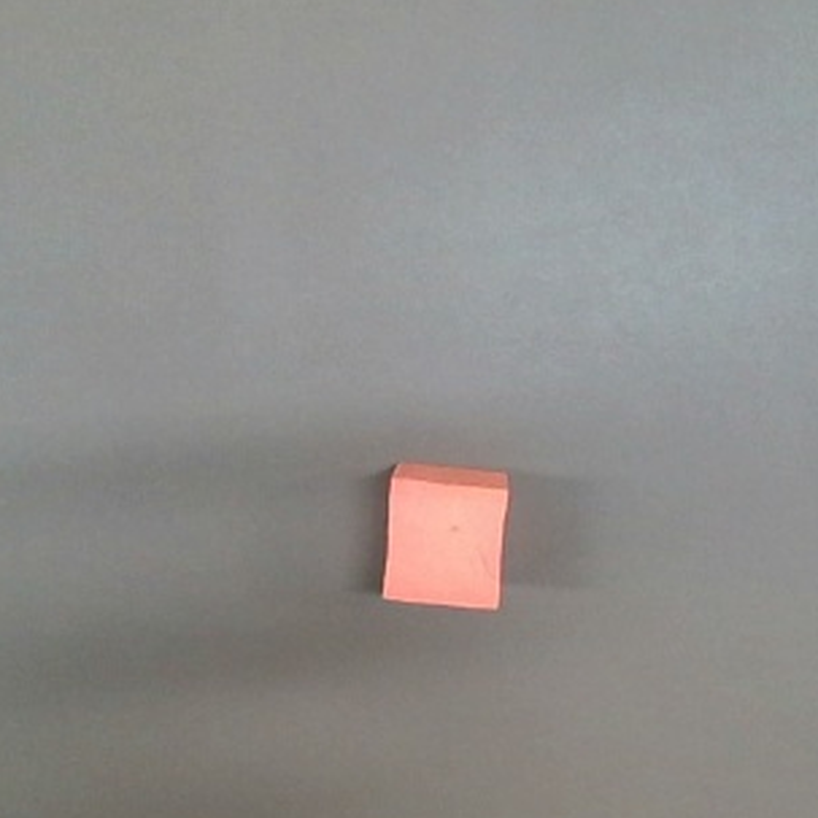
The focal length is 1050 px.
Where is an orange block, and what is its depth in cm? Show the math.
Position in the image: (446, 508)
Edges: (441, 603), (450, 469)
Size in pixels = √((450 - 441)² + (603 - 469)²) = 134 px
Actual size ≈ 6.8 cm
Distance from the camera = focal length · actual size / size in pixels = 1050 · 6.8 / 134 = 53.3 cm
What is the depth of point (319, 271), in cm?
55.6
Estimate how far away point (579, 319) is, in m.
0.561
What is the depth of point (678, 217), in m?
0.551
